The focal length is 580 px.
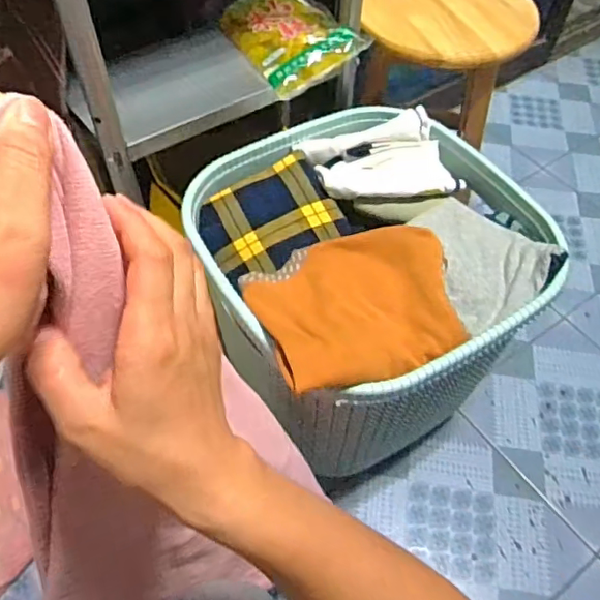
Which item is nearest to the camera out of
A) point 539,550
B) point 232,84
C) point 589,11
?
point 232,84

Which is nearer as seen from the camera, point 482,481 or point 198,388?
point 198,388

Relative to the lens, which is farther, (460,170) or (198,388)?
(460,170)

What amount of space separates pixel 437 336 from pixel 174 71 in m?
0.49

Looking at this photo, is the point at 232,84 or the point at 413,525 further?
the point at 413,525

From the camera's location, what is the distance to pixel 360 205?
2.484 ft

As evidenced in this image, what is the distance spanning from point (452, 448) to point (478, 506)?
0.09 metres

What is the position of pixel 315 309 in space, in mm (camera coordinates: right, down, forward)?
(16, 11, 639)

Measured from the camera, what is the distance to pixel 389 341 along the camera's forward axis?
62.2cm

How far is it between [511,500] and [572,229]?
622 mm

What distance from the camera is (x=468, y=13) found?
874 millimetres

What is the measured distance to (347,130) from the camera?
0.81m

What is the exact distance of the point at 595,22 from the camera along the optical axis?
1.57 meters

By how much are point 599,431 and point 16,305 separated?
985 mm

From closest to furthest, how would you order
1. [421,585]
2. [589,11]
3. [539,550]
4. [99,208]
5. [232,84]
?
1. [99,208]
2. [421,585]
3. [232,84]
4. [539,550]
5. [589,11]

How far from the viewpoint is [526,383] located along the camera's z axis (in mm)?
1000

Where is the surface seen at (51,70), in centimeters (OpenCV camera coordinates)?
(-27.4, -25.2, 64.2)

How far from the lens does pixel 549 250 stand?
673 mm

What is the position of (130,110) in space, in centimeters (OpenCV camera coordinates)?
(-21.3, -23.9, 73.6)

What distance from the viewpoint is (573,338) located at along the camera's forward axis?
3.485 feet

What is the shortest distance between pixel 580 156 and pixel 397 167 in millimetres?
728

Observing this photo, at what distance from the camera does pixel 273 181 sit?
0.76 meters

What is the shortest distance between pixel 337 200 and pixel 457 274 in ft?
0.60
